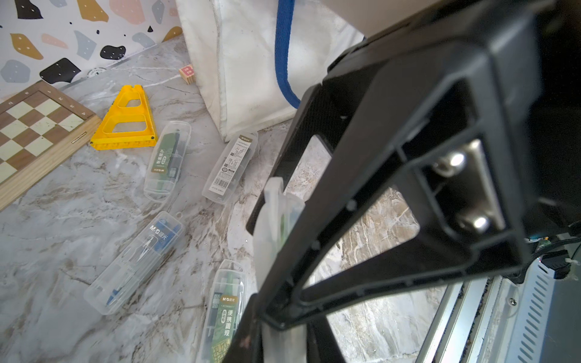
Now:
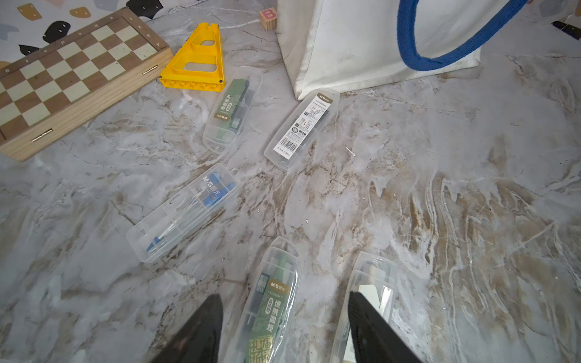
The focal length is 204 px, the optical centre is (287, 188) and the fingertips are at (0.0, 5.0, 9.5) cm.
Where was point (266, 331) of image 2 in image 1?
[224, 336]
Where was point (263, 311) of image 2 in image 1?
[219, 322]
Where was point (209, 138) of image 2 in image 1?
[150, 191]
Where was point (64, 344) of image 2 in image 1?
out of view
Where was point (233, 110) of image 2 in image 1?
[168, 162]
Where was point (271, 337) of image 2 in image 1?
[229, 340]
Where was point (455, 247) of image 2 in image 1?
[355, 232]
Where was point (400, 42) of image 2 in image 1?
[286, 97]
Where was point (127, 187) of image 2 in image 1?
[75, 252]
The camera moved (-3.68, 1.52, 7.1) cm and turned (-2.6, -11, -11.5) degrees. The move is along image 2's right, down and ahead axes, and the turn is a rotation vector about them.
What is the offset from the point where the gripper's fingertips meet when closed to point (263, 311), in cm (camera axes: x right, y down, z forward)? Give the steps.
Match in image 1: (219, 322)
Lens distortion: small, but non-square pixels can throw off triangulation
Depth by eye ≈ 19.3 cm
Right of the camera ≈ -2.3 cm
Down from the camera ≈ 10.8 cm
From the fingertips = (right, down, depth) − fingertips = (-2.3, 10.8, 19.3) − (0.0, 5.0, 9.5) = (-2.3, 5.8, 9.8) cm
If I closed now, would that point be between the fingertips? no
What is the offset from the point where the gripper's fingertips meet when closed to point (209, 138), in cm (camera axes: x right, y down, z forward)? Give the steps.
Match in image 1: (150, 191)
Lens distortion: small, but non-square pixels can throw off triangulation
Depth by eye ≈ 26.6 cm
Right of the camera ≈ -10.1 cm
Down from the camera ≈ -6.1 cm
From the fingertips = (right, down, depth) − fingertips = (-10.1, -6.1, 26.6) − (0.0, 5.0, 9.5) = (-10.1, -11.1, 17.1) cm
If I closed now, would that point be between the fingertips? no
